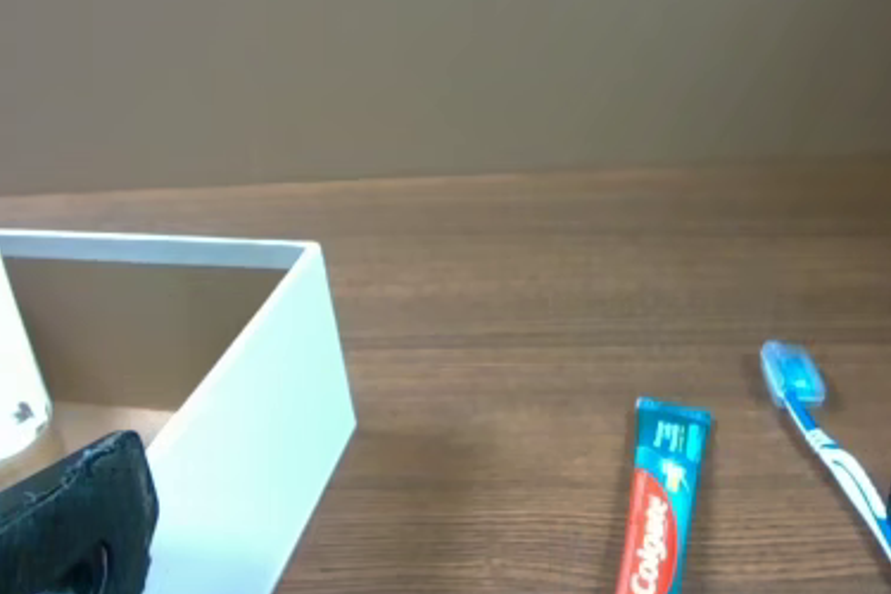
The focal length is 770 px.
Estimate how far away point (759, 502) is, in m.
0.320
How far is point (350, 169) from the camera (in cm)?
63.0
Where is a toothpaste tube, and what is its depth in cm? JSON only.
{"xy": [673, 426], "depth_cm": 34.8}
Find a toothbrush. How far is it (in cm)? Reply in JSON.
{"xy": [794, 381], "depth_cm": 37.2}
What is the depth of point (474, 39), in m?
0.583
